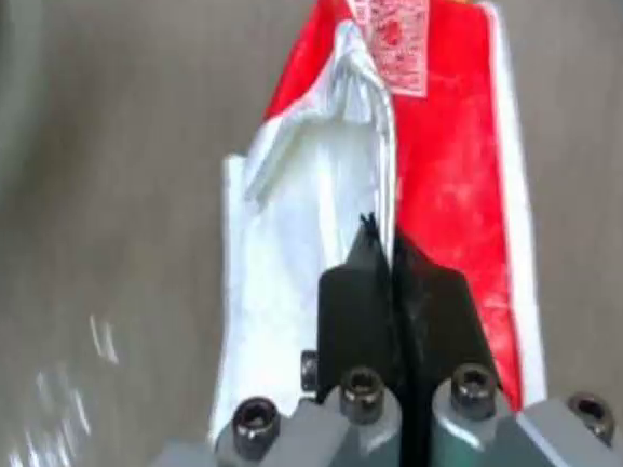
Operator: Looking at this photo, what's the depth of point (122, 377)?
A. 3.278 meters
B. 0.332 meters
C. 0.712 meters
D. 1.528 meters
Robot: B. 0.332 meters
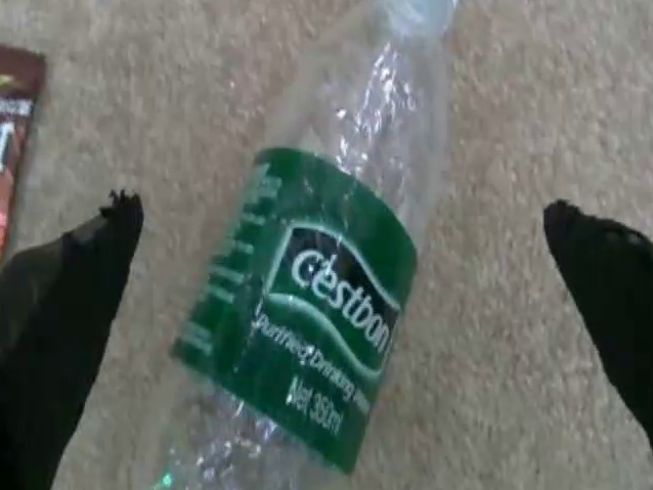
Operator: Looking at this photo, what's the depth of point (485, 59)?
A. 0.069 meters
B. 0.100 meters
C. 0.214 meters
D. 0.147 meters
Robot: C. 0.214 meters
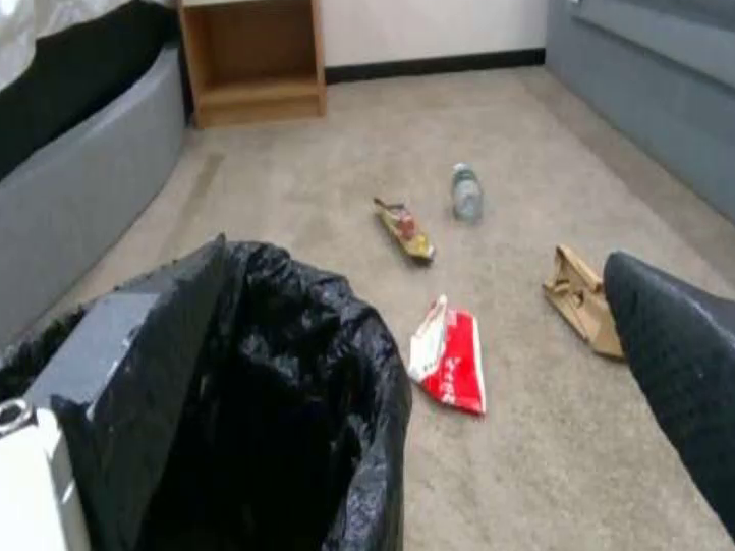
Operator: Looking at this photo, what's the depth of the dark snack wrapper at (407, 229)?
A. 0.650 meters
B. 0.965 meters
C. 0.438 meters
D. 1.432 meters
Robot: B. 0.965 meters
